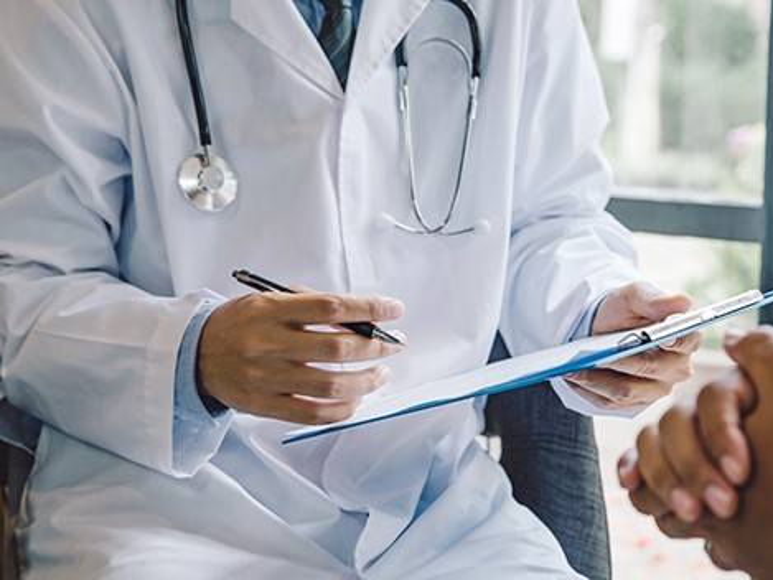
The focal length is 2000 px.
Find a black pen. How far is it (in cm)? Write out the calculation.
Position in the image: (277, 287)
Edges: (231, 272), (404, 345)
Size in the image = sqrt((404 - 231)^2 + (345 - 272)^2) = 188 px
Physical size: about 12.3 cm
Distance = focal length * physical size / size in the image = 2000 * 12.3 / 188 = 130.9 cm
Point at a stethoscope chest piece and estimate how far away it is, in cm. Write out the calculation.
Position in the image: (208, 182)
Edges: (185, 160), (231, 203)
Size in the image = sqrt((231 - 185)^2 + (203 - 160)^2) = 63 px
Physical size: about 4.4 cm
Distance = focal length * physical size / size in the image = 2000 * 4.4 / 63 = 139.7 cm
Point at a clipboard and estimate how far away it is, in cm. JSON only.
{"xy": [549, 364], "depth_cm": 120.4}
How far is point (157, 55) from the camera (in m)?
1.405
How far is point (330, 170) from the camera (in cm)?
143.3
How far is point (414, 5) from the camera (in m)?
1.467
